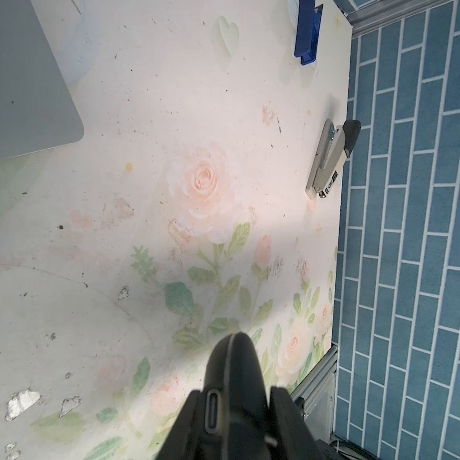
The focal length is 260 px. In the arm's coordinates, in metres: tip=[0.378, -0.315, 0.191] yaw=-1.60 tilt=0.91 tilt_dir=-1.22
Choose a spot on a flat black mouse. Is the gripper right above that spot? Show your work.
Flat black mouse: pixel (233, 358)
Going straight down, the gripper lands at: (71, 289)
Gap right in the image ≈ -0.003 m
Gap up in the image ≈ 0.015 m, after correcting for the viewing angle (in raw pixels, the point is below the landing spot)
Image right, in the arm's axes = (cos(yaw), sin(yaw)) = (cos(-1.60), sin(-1.60)) = (-0.029, -1.000)
Image up, in the arm's axes = (-sin(yaw), cos(yaw)) = (1.000, -0.029)
Move = gap right × image right + gap up × image up = -0.003 × (-0.029, -1.000) + 0.015 × (1.000, -0.029) = (0.015, 0.003) m
Target = tip + move = (0.378, -0.315) + (0.015, 0.003) = (0.393, -0.312) m
Length of the move = √(0.015² + 0.003²) = 0.015 m
Lined up (within 0.02 m)? 0.015 < 0.02, so yes
